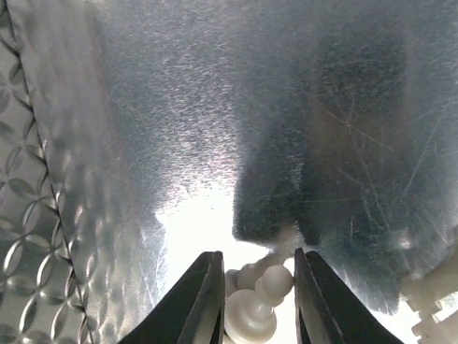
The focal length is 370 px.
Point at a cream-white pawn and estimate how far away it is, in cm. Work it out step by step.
Location: (250, 320)
Edge pixels: (226, 334), (292, 286)
Apparent size = sqrt((292 - 226)^2 + (334 - 286)^2) = 82 px
Real size ≈ 2.1 cm
Distance from the camera = focal length * real size / apparent size = 370 * 2.1 / 82 = 9.5 cm
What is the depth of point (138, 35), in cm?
10.4
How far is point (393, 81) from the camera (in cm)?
9.1
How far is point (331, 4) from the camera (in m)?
0.091
